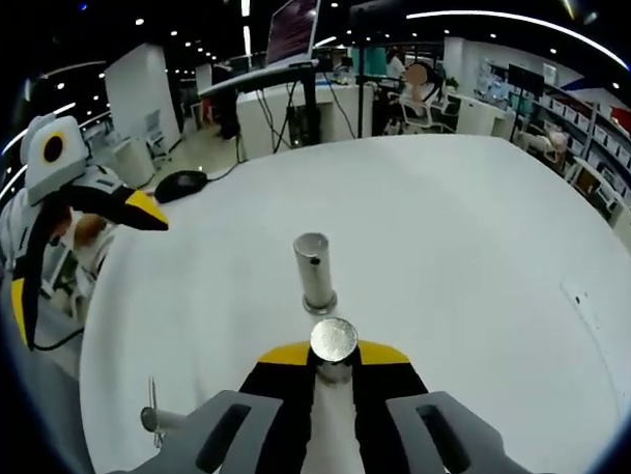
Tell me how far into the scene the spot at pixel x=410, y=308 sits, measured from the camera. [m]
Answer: 0.153 metres.
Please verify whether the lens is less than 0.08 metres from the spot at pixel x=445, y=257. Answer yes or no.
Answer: No.
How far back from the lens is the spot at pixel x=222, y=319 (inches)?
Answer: 6.3 inches.
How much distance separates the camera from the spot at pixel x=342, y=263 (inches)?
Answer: 7.6 inches.
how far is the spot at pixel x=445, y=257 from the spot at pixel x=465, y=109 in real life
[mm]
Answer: 3373 millimetres.
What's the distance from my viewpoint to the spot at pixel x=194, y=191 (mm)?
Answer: 324 millimetres.
